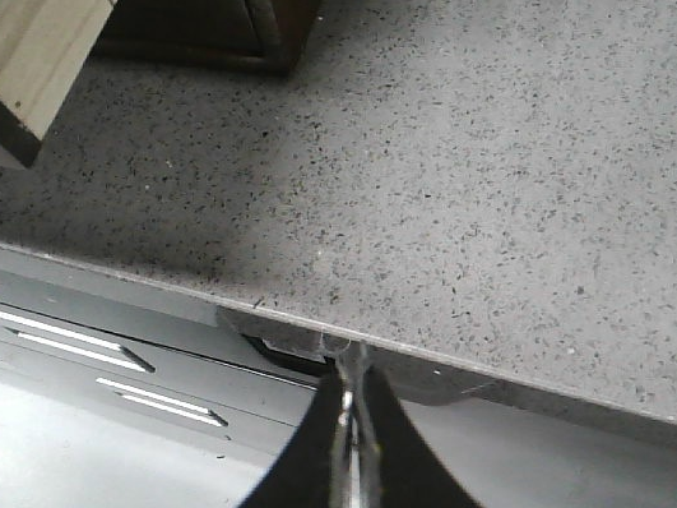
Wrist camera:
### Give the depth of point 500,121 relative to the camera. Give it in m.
Roughly 0.298 metres from the viewpoint.

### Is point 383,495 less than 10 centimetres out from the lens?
Yes

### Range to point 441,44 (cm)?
Estimated at 32.6 centimetres.

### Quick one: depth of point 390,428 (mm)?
Maybe 91 millimetres.

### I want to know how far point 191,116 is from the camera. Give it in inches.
12.9 inches from the camera.

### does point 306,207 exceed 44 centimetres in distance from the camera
No

